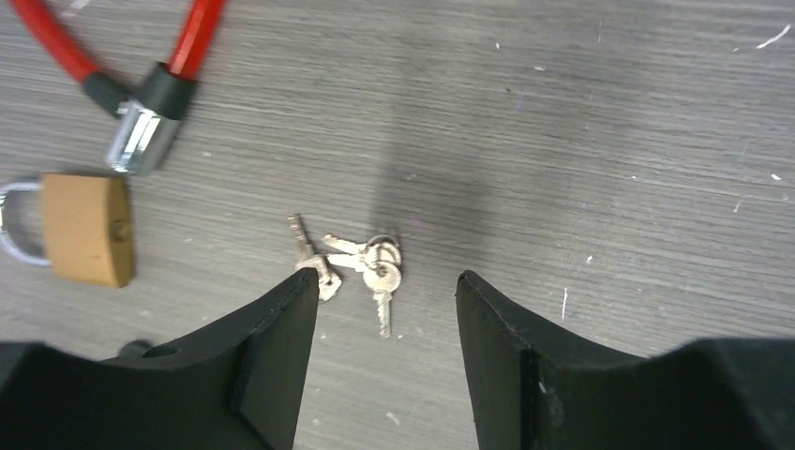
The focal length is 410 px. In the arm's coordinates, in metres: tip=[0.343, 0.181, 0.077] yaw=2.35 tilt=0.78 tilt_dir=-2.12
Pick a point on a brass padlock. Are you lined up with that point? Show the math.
Brass padlock: at (86, 255)
Spot straight below the gripper: (414, 250)
Error right in the image ≈ -0.193 m
Error up in the image ≈ -0.008 m
Image right, in the arm's axes = (cos(yaw), sin(yaw)) = (cos(2.35), sin(2.35)) = (-0.703, 0.711)
Image up, in the arm's axes = (-sin(yaw), cos(yaw)) = (-0.711, -0.703)
Move = error right × image right + error up × image up = -0.193 × (-0.703, 0.711) + (-0.008) × (-0.711, -0.703) = (0.141, -0.132) m
Target = tip + move = (0.343, 0.181) + (0.141, -0.132) = (0.484, 0.049) m
Distance to move = √(0.141² + (-0.132)²) = 0.193 m
Lined up (within 0.02 m)? 0.193 ≥ 0.02, so no
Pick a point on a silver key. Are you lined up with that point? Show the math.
Silver key: at (332, 283)
Spot straight below the gripper: (414, 250)
Error right in the image ≈ -0.044 m
Error up in the image ≈ -0.019 m
Image right, in the arm's axes = (cos(yaw), sin(yaw)) = (cos(2.35), sin(2.35)) = (-0.703, 0.711)
Image up, in the arm's axes = (-sin(yaw), cos(yaw)) = (-0.711, -0.703)
Move = error right × image right + error up × image up = -0.044 × (-0.703, 0.711) + (-0.019) × (-0.711, -0.703) = (0.044, -0.018) m
Target = tip + move = (0.343, 0.181) + (0.044, -0.018) = (0.387, 0.163) m
Distance to move = √(0.044² + (-0.018)²) = 0.048 m
Lined up (within 0.02 m)? 0.048 ≥ 0.02, so no
